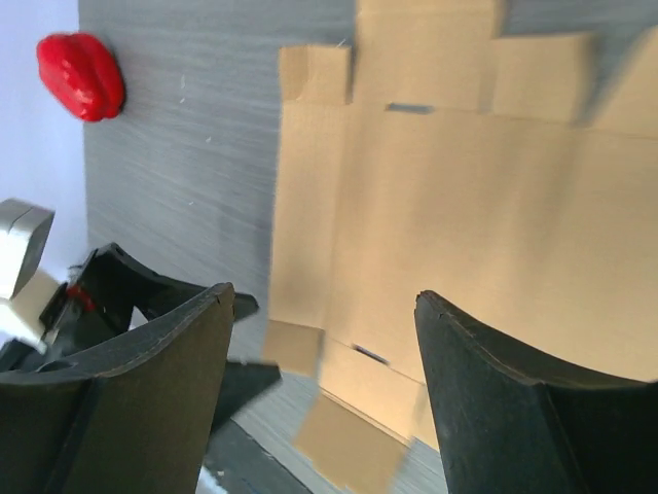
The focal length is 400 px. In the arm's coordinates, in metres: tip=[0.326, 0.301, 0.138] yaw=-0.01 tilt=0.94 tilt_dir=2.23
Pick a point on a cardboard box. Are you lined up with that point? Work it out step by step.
Cardboard box: pixel (446, 180)
Going straight down, the gripper lands at: (462, 246)
Gap right in the picture: about -0.012 m
Gap up in the picture: about 0.039 m
Picture right, in the arm's axes = (cos(yaw), sin(yaw)) = (cos(-0.01), sin(-0.01)) = (1.000, -0.010)
Picture up, in the arm's axes = (-sin(yaw), cos(yaw)) = (0.010, 1.000)
Move = gap right * picture right + gap up * picture up = -0.012 * (1.000, -0.010) + 0.039 * (0.010, 1.000) = (-0.012, 0.039) m
Target = tip + move = (0.326, 0.301) + (-0.012, 0.039) = (0.314, 0.340) m
Length of the move = sqrt((-0.012)^2 + 0.039^2) = 0.041 m
Lined up (within 0.02 m)? 0.041 >= 0.02, so no
